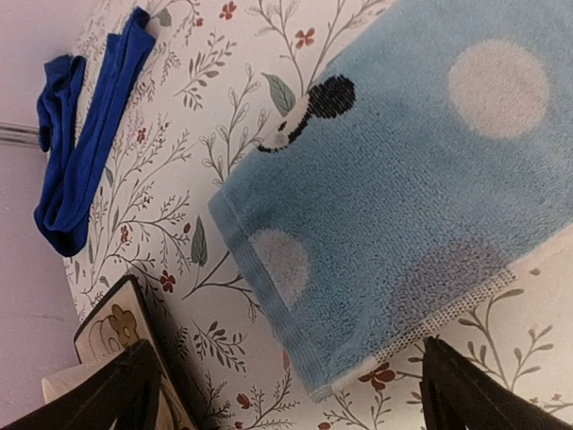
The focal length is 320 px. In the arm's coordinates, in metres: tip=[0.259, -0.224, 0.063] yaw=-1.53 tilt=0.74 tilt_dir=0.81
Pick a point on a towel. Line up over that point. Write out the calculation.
Towel: pixel (429, 167)
Where the gripper would land: (349, 320)
Error right in the picture ≈ 0.035 m
Error up in the picture ≈ 0.066 m
Picture right, in the arm's axes = (cos(yaw), sin(yaw)) = (cos(-1.53), sin(-1.53)) = (0.041, -0.999)
Picture up, in the arm's axes = (-sin(yaw), cos(yaw)) = (0.999, 0.041)
Move = error right * picture right + error up * picture up = 0.035 * (0.041, -0.999) + 0.066 * (0.999, 0.041) = (0.067, -0.032) m
Goal = tip + move = (0.259, -0.224) + (0.067, -0.032) = (0.326, -0.256) m
Distance to move = sqrt(0.067^2 + (-0.032)^2) = 0.074 m
Lined up before the move (within 0.02 m)? 0.074 >= 0.02, so no
